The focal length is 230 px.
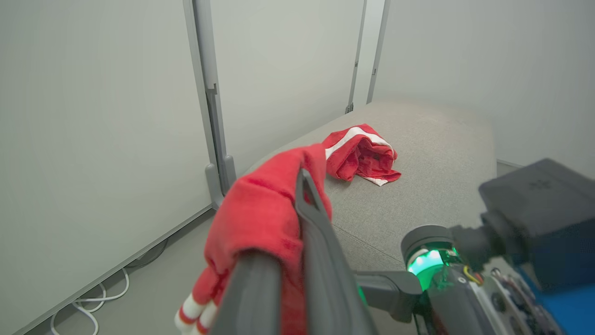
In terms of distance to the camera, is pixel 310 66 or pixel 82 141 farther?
pixel 310 66

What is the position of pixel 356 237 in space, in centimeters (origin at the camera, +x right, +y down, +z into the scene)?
(10.5, 13.6, 40.1)

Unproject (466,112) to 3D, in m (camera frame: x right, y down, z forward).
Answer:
(0.789, -0.224, 1.043)

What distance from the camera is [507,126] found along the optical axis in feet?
3.767

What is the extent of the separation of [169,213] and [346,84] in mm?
1205

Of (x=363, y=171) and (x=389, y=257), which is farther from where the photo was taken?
(x=363, y=171)

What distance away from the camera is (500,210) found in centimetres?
7.3

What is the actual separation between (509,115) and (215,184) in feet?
4.766

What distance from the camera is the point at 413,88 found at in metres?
1.337

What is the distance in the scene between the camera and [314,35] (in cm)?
100.8

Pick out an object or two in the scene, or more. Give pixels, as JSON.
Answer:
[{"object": "cuff", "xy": [193, 311]}]

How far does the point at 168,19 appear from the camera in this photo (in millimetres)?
538

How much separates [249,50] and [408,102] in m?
0.774

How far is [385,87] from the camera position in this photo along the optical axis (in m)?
1.442

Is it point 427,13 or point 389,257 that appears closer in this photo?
point 389,257

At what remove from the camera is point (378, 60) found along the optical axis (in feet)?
4.548

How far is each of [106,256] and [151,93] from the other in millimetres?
448

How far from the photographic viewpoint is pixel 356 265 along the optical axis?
389 mm
